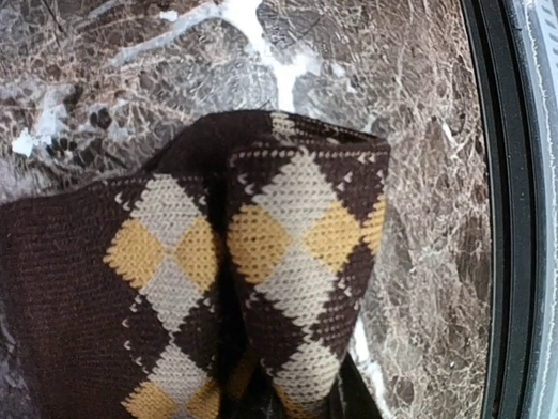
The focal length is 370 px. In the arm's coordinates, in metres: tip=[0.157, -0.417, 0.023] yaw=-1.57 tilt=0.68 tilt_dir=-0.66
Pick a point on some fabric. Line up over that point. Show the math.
Fabric: pixel (181, 288)
Spot straight below the gripper: (283, 342)
Error right in the picture ≈ -0.033 m
Error up in the picture ≈ 0.025 m
Picture right, in the arm's axes = (cos(yaw), sin(yaw)) = (cos(-1.57), sin(-1.57)) = (0.001, -1.000)
Picture up, in the arm's axes = (-sin(yaw), cos(yaw)) = (1.000, 0.001)
Move = error right × picture right + error up × picture up = -0.033 × (0.001, -1.000) + 0.025 × (1.000, 0.001) = (0.025, 0.033) m
Goal = tip + move = (0.157, -0.417) + (0.025, 0.033) = (0.182, -0.384) m
Length of the move = √(0.025² + 0.033²) = 0.041 m
Lined up to begin with (within 0.02 m)? 0.041 ≥ 0.02, so no
